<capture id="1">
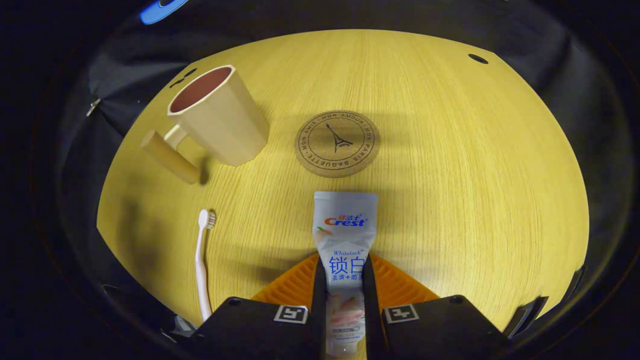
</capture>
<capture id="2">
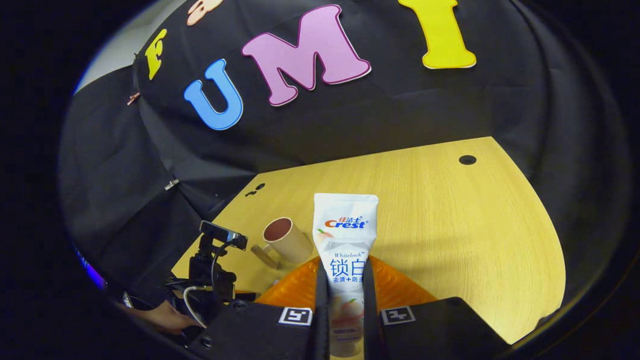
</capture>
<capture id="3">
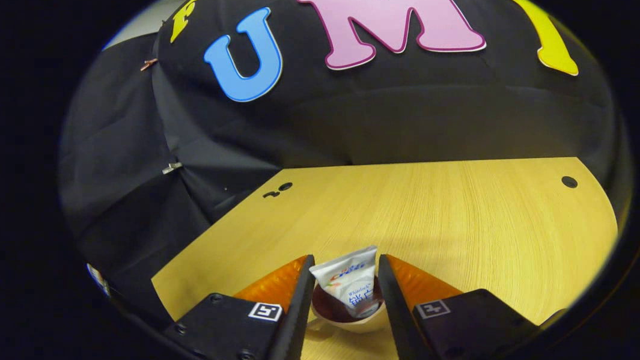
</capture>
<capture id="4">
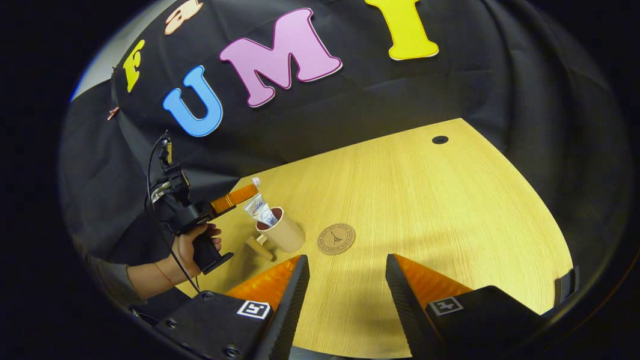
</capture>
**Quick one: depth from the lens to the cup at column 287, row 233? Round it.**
15 inches

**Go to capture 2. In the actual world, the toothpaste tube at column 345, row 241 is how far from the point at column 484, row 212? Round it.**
13 inches

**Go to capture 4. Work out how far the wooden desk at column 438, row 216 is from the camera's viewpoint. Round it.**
12 inches

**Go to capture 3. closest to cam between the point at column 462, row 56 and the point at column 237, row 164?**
the point at column 462, row 56

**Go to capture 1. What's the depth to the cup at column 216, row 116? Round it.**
5 inches

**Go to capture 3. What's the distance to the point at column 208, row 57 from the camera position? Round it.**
18 inches

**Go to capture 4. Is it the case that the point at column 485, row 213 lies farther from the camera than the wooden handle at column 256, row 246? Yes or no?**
no

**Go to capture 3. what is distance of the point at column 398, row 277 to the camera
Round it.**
4 inches

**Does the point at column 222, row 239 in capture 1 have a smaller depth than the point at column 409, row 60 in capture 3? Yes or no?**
yes

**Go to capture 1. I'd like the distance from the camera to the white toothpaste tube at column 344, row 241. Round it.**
5 inches

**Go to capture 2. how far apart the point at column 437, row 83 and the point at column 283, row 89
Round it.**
19 inches

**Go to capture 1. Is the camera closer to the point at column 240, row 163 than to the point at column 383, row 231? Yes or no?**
no

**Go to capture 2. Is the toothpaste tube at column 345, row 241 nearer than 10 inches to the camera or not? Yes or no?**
yes

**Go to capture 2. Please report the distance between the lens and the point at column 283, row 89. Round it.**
23 inches

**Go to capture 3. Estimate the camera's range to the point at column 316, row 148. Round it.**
24 inches

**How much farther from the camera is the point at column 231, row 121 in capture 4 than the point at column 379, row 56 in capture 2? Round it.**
12 inches

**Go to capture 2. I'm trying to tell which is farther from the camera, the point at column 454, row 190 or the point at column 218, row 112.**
the point at column 218, row 112

